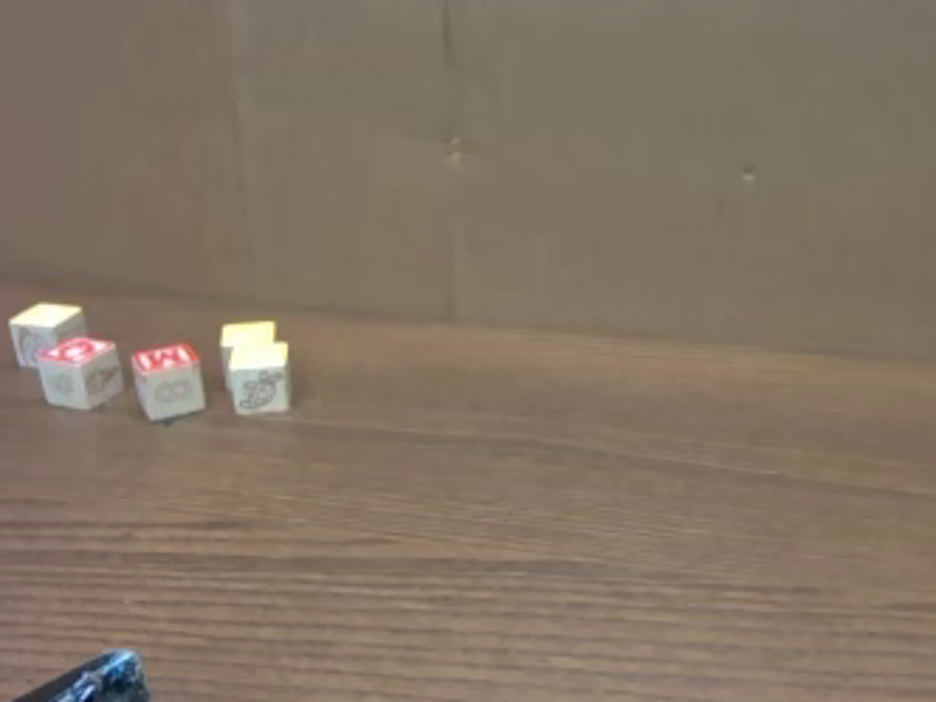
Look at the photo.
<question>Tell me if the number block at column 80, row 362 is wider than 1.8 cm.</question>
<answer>Yes.</answer>
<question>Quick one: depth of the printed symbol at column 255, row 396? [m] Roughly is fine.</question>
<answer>0.51 m.</answer>
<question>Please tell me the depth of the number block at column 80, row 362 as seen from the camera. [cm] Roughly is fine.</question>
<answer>Depth: 50 cm.</answer>
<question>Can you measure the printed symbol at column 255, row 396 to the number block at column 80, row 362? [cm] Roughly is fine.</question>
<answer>Around 10 cm, point to point.</answer>
